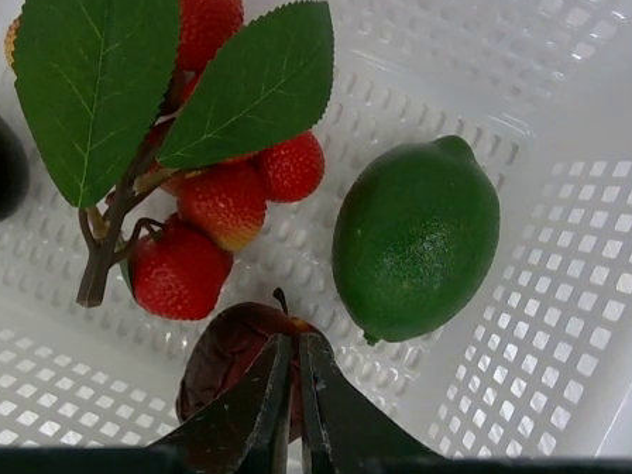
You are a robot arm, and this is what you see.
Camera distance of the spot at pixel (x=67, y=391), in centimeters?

24.9

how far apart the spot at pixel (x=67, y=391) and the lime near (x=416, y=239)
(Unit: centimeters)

17.3

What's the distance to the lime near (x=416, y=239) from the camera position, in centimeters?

21.1

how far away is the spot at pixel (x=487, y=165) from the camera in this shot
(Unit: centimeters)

27.3

